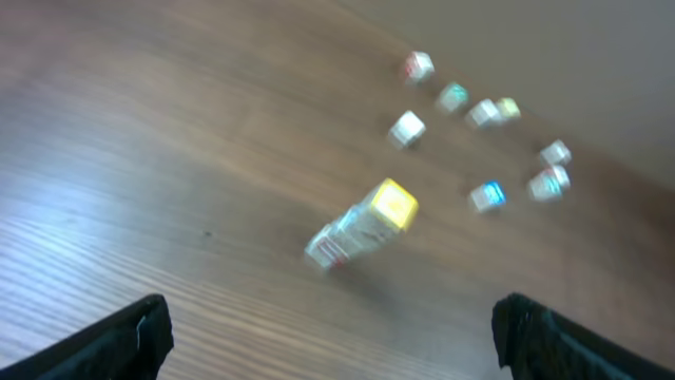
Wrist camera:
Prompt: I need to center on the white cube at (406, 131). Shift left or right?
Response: Right.

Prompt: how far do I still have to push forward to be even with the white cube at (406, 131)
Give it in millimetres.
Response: 401 mm.

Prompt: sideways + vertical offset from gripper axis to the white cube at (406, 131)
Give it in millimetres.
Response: 96 mm right and 66 mm down.

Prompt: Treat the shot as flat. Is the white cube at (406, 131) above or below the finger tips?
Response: Above.

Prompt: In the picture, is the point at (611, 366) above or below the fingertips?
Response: Below.

